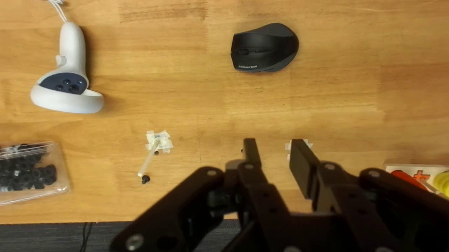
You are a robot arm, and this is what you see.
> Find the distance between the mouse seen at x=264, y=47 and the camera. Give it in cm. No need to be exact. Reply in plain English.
From the viewpoint of this photo, the mouse seen at x=264, y=47 is 38 cm away.
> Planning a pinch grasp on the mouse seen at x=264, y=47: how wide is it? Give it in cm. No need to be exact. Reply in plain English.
Measured across, the mouse seen at x=264, y=47 comes to 7 cm.
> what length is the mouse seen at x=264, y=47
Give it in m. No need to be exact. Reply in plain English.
The physical length of the mouse seen at x=264, y=47 comes to roughly 0.10 m.
